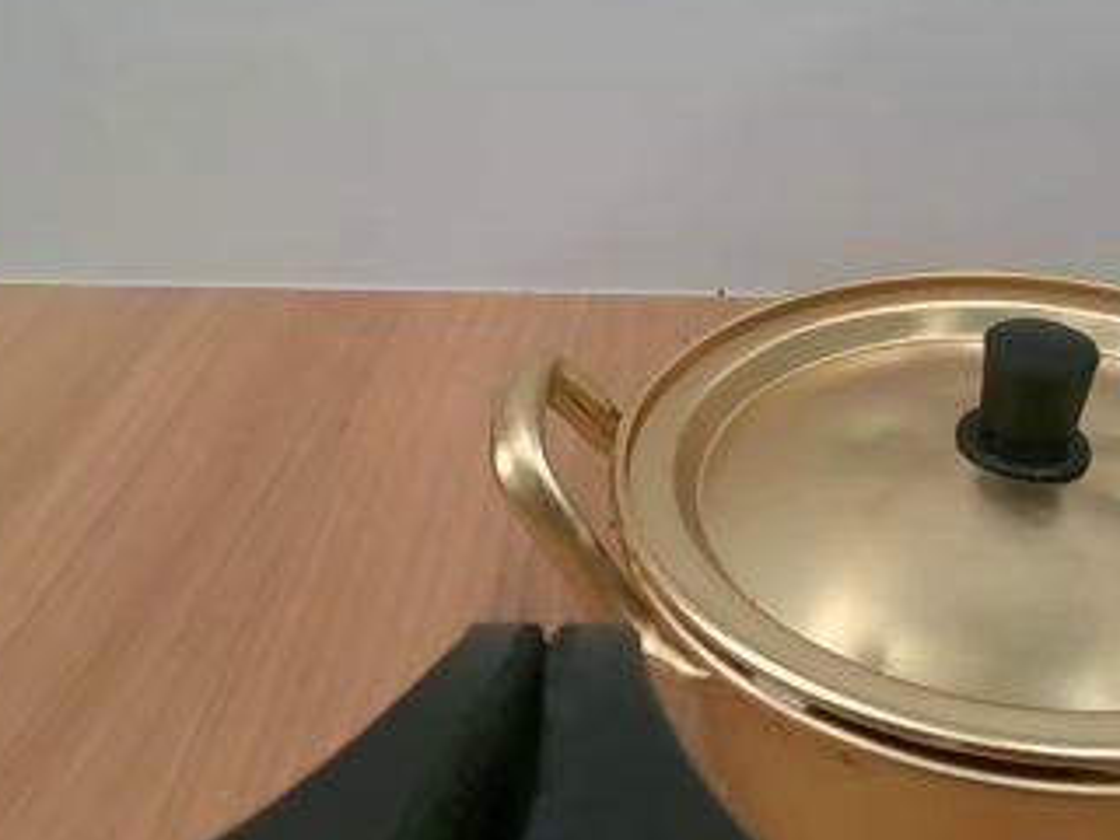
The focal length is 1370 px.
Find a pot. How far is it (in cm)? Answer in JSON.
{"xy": [1020, 579], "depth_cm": 24.4}
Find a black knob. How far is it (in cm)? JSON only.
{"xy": [1037, 369], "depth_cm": 26.2}
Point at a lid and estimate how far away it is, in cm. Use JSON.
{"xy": [1114, 533], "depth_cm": 25.5}
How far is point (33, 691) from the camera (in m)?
0.328
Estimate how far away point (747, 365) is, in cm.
31.3
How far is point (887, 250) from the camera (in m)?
0.494
